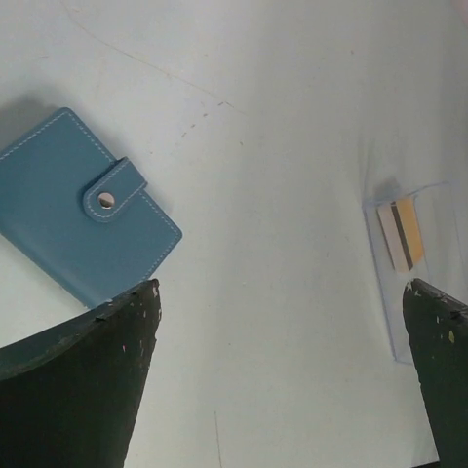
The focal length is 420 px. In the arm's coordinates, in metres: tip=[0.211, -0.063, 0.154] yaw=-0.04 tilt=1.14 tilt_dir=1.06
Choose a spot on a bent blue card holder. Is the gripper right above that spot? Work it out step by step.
Bent blue card holder: at (58, 195)
Where the gripper would land: (105, 280)
Error right in the image ≈ -0.035 m
Error up in the image ≈ 0.046 m
Image right, in the arm's axes = (cos(yaw), sin(yaw)) = (cos(-0.04), sin(-0.04)) = (0.999, -0.040)
Image up, in the arm's axes = (-sin(yaw), cos(yaw)) = (0.040, 0.999)
Move = error right * image right + error up * image up = -0.035 * (0.999, -0.040) + 0.046 * (0.040, 0.999) = (-0.033, 0.047) m
New position = tip + move = (0.211, -0.063) + (-0.033, 0.047) = (0.178, -0.016) m
Length of the move = sqrt((-0.033)^2 + 0.047^2) = 0.057 m
Lined up (within 0.02 m)? 0.057 >= 0.02, so no
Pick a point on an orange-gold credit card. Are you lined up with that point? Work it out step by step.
Orange-gold credit card: at (397, 214)
Where the gripper would land: (105, 280)
Error right in the image ≈ 0.326 m
Error up in the image ≈ 0.067 m
Image right, in the arm's axes = (cos(yaw), sin(yaw)) = (cos(-0.04), sin(-0.04)) = (0.999, -0.040)
Image up, in the arm's axes = (-sin(yaw), cos(yaw)) = (0.040, 0.999)
Move = error right * image right + error up * image up = 0.326 * (0.999, -0.040) + 0.067 * (0.040, 0.999) = (0.328, 0.054) m
New position = tip + move = (0.211, -0.063) + (0.328, 0.054) = (0.539, -0.009) m
Length of the move = sqrt(0.328^2 + 0.054^2) = 0.332 m
Lined up (within 0.02 m)? 0.332 >= 0.02, so no
